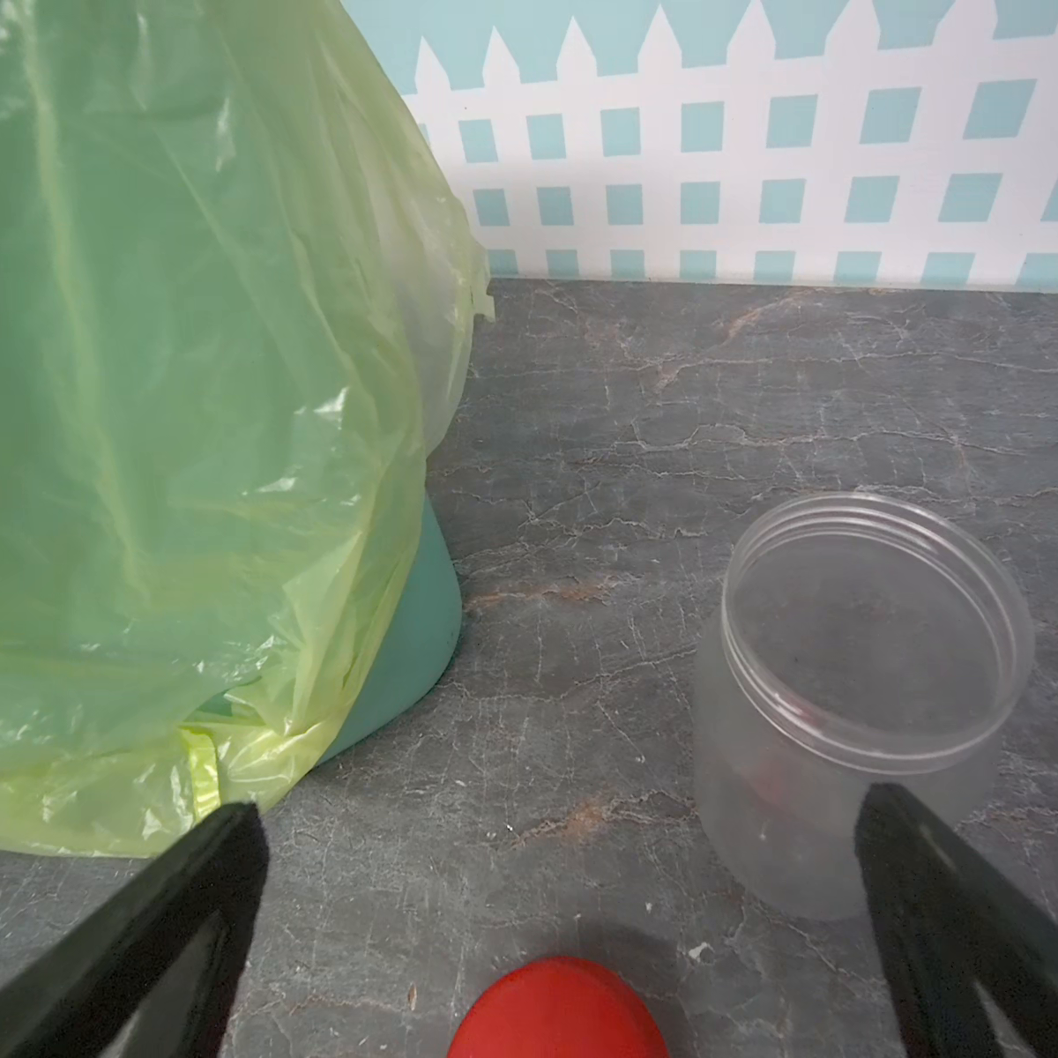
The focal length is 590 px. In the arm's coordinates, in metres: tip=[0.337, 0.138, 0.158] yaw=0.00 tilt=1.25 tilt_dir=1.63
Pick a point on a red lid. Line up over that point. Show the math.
Red lid: pixel (557, 1011)
Where the gripper would land: (613, 985)
Offset right in the picture ~ -0.017 m
Offset up in the picture ~ -0.006 m
Picture right, in the arm's axes = (cos(yaw), sin(yaw)) = (cos(0.00), sin(0.00)) = (1.000, 0.000)
Picture up, in the arm's axes = (-sin(yaw), cos(yaw)) = (0.000, 1.000)
Move = offset right * picture right + offset up * picture up = -0.017 * (1.000, 0.000) + (-0.006) * (0.000, 1.000) = (-0.017, -0.006) m
Target = tip + move = (0.337, 0.138) + (-0.017, -0.006) = (0.320, 0.132) m
Length of the move = sqrt((-0.017)**2 + (-0.006)**2) = 0.018 m
Lined up to begin with (within 0.02 m)? 0.018 < 0.02, so yes
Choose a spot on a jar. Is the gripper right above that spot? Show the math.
Jar: pixel (804, 711)
Where the gripper would land: (613, 985)
Offset right in the picture ~ 0.050 m
Offset up in the picture ~ 0.029 m
Picture right, in the arm's axes = (cos(yaw), sin(yaw)) = (cos(0.00), sin(0.00)) = (1.000, 0.000)
Picture up, in the arm's axes = (-sin(yaw), cos(yaw)) = (0.000, 1.000)
Move = offset right * picture right + offset up * picture up = 0.050 * (1.000, 0.000) + 0.029 * (0.000, 1.000) = (0.050, 0.029) m
Target = tip + move = (0.337, 0.138) + (0.050, 0.029) = (0.387, 0.167) m
Length of the move = sqrt(0.050**2 + 0.029**2) = 0.058 m
Lined up (within 0.02 m)? 0.058 >= 0.02, so no
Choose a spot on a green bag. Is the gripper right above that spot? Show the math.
Green bag: pixel (99, 262)
Where the gripper would land: (613, 985)
Offset right in the picture ~ -0.073 m
Offset up in the picture ~ 0.075 m
Picture right, in the arm's axes = (cos(yaw), sin(yaw)) = (cos(0.00), sin(0.00)) = (1.000, 0.000)
Picture up, in the arm's axes = (-sin(yaw), cos(yaw)) = (0.000, 1.000)
Move = offset right * picture right + offset up * picture up = -0.073 * (1.000, 0.000) + 0.075 * (0.000, 1.000) = (-0.073, 0.075) m
Target = tip + move = (0.337, 0.138) + (-0.073, 0.075) = (0.264, 0.213) m
Length of the move = sqrt((-0.073)**2 + 0.075**2) = 0.105 m
Lined up (within 0.02 m)? 0.105 >= 0.02, so no
